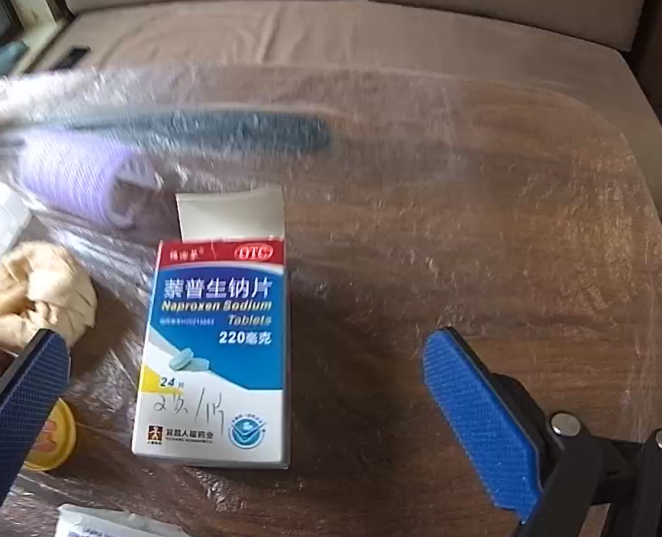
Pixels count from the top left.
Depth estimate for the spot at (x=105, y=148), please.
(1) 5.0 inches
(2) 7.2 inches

(2) 7.2 inches

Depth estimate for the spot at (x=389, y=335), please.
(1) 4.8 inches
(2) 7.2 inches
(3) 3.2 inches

(2) 7.2 inches

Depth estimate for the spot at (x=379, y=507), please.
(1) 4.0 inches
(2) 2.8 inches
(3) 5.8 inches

(3) 5.8 inches

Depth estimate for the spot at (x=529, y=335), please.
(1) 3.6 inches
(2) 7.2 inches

(2) 7.2 inches

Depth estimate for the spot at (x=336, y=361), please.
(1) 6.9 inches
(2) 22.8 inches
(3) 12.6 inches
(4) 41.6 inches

(1) 6.9 inches

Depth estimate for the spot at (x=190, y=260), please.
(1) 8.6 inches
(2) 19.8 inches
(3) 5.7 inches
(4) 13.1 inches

(3) 5.7 inches

